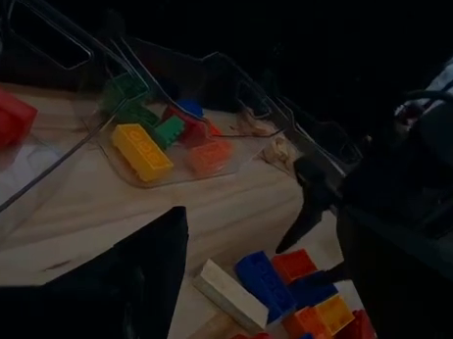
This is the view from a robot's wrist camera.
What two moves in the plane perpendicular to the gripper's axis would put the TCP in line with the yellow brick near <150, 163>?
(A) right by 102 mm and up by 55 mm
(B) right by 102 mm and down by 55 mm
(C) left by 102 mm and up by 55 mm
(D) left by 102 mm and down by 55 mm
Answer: (D) left by 102 mm and down by 55 mm
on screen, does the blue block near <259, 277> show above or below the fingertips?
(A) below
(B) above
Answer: (A) below
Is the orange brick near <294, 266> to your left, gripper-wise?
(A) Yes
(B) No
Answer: (B) No
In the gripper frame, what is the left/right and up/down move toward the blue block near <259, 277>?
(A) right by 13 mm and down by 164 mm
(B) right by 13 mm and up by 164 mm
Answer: (A) right by 13 mm and down by 164 mm
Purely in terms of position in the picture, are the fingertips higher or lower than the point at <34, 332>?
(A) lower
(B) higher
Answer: (B) higher
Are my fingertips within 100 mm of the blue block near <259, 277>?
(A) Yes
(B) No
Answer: (B) No
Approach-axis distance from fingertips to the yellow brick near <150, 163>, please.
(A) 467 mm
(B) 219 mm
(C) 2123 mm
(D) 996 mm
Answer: (B) 219 mm
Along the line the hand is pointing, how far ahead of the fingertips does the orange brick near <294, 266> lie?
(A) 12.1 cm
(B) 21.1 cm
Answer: (B) 21.1 cm
